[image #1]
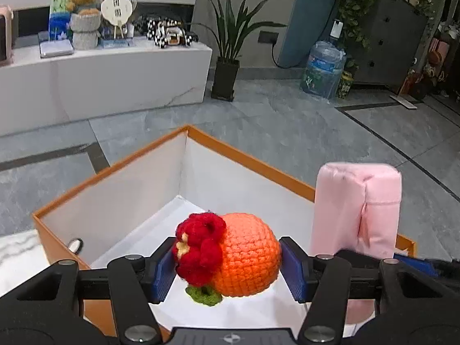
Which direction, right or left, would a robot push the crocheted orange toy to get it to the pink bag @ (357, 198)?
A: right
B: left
A: right

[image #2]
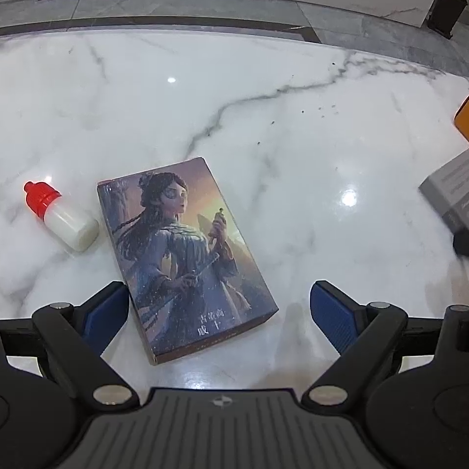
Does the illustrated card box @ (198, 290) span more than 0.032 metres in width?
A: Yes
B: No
A: Yes

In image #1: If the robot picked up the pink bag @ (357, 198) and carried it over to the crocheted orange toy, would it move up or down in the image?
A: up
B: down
B: down

